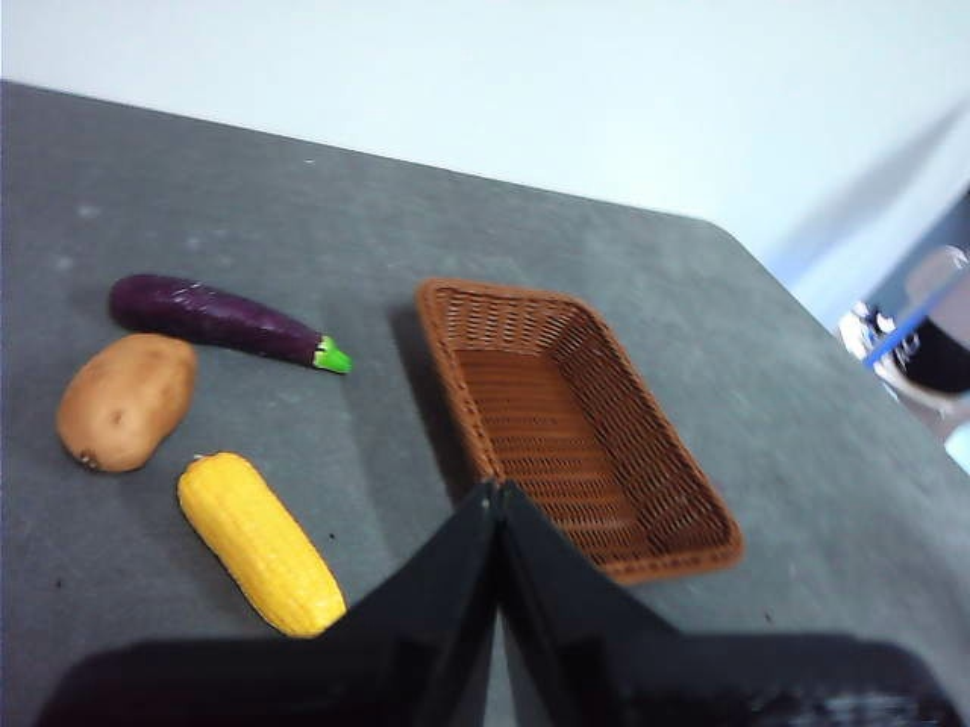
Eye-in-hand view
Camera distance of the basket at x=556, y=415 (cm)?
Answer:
About 60.6 centimetres
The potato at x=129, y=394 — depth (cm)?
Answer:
About 38.3 centimetres
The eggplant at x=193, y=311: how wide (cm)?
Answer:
About 3.7 centimetres
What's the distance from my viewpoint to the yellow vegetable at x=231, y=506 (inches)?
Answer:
About 14.7 inches
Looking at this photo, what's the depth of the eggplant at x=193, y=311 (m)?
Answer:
About 0.478 metres
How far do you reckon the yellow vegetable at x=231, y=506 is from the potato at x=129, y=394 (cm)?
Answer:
About 8.5 centimetres
